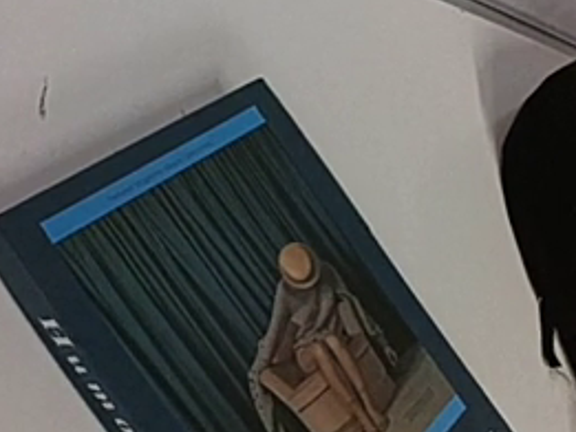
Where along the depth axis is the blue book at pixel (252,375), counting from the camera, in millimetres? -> Somewhere near 345 millimetres.
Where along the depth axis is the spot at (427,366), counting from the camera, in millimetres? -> Somewhere near 402 millimetres.
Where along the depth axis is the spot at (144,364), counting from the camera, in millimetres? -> Somewhere near 321 millimetres.
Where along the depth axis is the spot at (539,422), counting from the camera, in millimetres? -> Somewhere near 471 millimetres.
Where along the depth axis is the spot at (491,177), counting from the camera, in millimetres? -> Somewhere near 537 millimetres.
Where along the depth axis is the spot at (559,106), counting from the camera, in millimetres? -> Somewhere near 511 millimetres.
